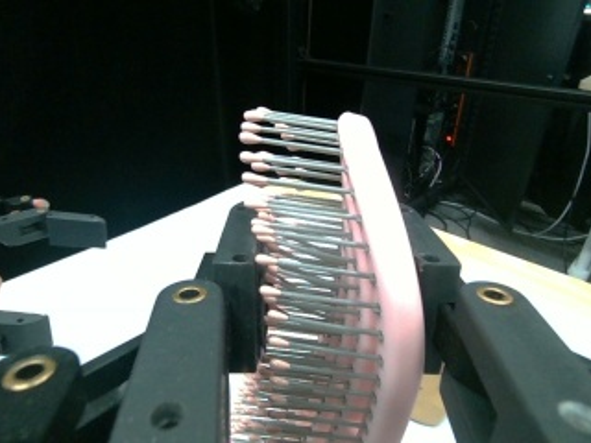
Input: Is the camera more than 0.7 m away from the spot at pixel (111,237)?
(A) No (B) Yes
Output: (B)
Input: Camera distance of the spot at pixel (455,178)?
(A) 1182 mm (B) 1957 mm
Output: (B)
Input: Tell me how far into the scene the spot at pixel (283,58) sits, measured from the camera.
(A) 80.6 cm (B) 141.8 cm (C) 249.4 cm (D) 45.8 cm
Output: (B)
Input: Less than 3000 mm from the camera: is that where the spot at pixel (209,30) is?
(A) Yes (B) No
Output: (A)
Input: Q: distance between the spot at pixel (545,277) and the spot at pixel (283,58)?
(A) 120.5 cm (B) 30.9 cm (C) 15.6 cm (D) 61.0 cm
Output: (A)
